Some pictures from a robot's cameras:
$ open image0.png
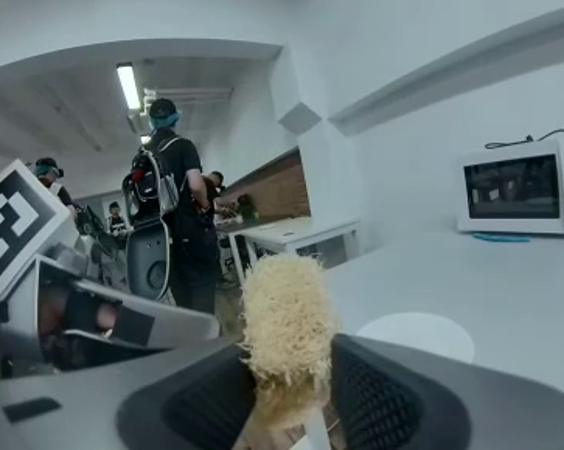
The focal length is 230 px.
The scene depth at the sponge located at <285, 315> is 4.2 in.
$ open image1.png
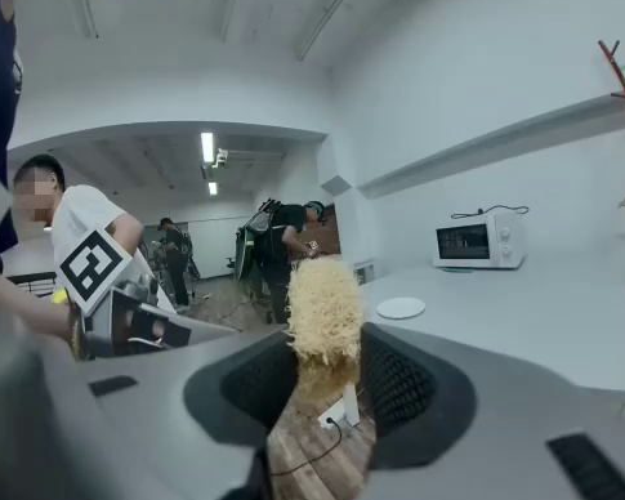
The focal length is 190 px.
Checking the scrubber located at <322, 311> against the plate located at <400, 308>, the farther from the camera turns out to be the plate.
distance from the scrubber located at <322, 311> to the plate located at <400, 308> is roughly 21.6 in
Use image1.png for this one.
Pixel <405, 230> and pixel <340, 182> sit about 32.7 in from each other.
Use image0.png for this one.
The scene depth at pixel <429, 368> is 2.4 in.
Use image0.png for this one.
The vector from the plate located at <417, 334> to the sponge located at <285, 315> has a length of 10.3 in.
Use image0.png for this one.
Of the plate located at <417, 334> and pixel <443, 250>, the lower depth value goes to the plate located at <417, 334>.
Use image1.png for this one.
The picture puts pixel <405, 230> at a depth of 64.4 in.
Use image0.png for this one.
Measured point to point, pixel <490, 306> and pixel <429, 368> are 13.9 in apart.
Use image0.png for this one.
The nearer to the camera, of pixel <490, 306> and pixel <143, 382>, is pixel <143, 382>.
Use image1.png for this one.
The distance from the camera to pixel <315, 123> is 73.5 in.
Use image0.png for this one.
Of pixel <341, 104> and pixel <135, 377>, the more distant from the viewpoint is pixel <341, 104>.
